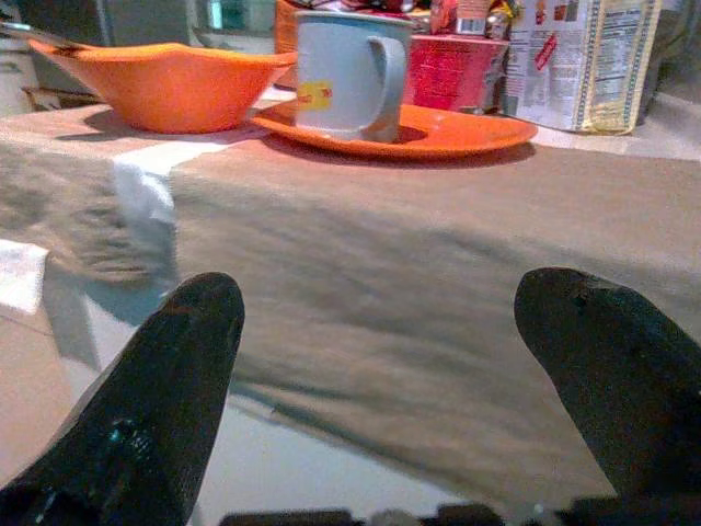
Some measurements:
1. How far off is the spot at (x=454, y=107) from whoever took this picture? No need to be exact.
50 centimetres
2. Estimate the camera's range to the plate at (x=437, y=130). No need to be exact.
39 centimetres
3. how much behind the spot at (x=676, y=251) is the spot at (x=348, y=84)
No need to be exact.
10 centimetres
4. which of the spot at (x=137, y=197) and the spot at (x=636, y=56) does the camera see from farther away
The spot at (x=636, y=56)
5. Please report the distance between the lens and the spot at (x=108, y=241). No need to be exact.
30 centimetres
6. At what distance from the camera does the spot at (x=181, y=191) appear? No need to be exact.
26 centimetres
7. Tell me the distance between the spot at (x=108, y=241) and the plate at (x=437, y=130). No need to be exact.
28 centimetres
